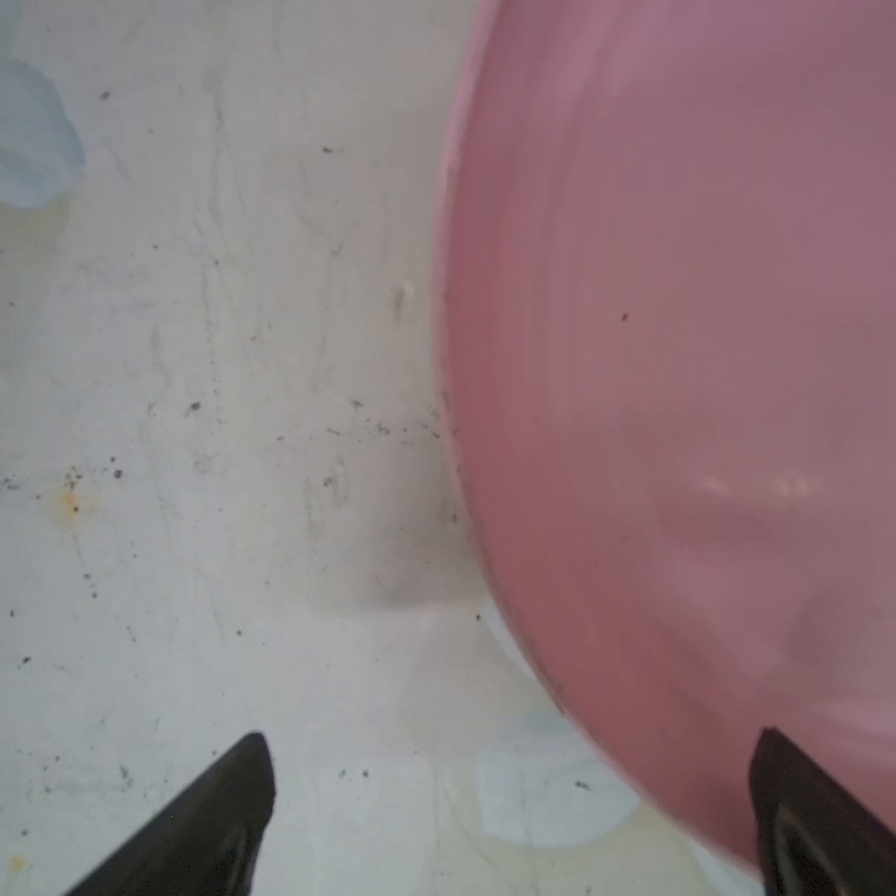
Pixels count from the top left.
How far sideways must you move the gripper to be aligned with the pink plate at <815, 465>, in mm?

Right: 64 millimetres.

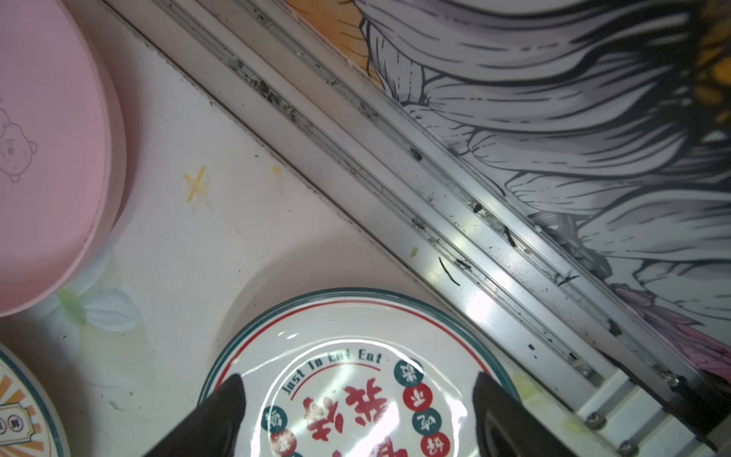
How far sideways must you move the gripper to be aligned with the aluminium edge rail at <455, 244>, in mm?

Right: 68 millimetres.

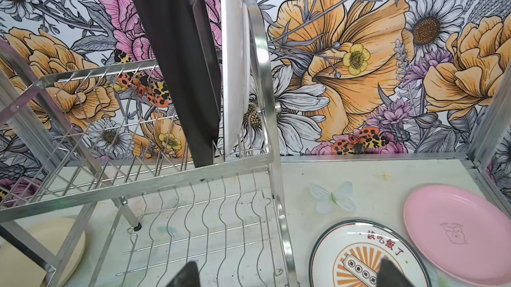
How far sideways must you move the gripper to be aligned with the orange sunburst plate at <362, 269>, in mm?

Right: 137 millimetres.

